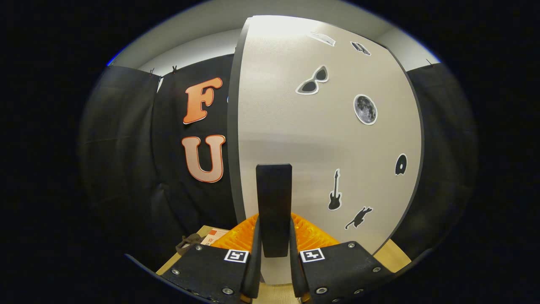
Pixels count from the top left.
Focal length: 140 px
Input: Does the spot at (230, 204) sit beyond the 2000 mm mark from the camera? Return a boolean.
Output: false
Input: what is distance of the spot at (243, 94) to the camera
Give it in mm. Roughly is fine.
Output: 147 mm
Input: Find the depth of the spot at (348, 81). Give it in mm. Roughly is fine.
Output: 142 mm
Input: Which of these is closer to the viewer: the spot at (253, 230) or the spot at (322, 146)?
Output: the spot at (253, 230)
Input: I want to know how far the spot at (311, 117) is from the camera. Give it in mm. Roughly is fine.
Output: 151 mm
